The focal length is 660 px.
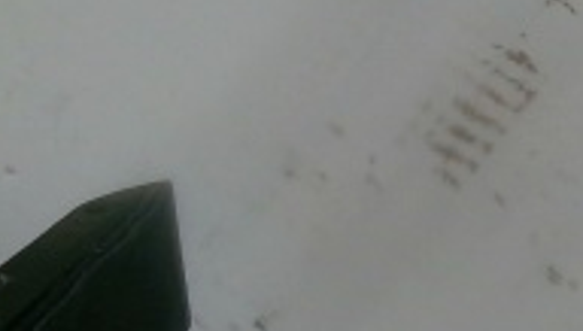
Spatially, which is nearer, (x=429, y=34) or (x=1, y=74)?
(x=429, y=34)

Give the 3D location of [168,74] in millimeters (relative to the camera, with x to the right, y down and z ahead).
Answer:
(-60, -45, 349)

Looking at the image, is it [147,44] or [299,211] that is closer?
[299,211]

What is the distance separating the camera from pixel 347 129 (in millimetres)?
323

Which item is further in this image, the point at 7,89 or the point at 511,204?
the point at 7,89

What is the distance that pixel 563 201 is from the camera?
0.962ft

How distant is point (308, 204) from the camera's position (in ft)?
1.07

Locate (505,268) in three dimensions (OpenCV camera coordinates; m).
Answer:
(0.101, 0.049, 0.299)

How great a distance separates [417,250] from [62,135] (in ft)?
0.63

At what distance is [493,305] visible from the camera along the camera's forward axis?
0.983 ft

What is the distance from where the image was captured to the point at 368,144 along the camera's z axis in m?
0.32

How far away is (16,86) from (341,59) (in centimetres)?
17.1

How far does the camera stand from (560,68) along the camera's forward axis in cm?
29.6

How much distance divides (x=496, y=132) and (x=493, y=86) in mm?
22

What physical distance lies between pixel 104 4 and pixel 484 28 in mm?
193

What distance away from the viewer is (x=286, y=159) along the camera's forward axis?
33.0cm

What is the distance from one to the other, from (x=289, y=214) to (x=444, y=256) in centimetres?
7.8

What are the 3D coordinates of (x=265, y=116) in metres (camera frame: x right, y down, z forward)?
(-0.011, -0.024, 0.334)

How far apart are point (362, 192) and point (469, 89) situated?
2.81 inches

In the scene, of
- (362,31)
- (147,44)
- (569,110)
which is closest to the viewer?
(569,110)

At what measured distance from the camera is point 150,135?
0.35 m

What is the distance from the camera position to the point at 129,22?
35.6 centimetres

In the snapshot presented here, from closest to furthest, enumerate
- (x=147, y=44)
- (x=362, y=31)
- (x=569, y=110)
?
(x=569, y=110)
(x=362, y=31)
(x=147, y=44)
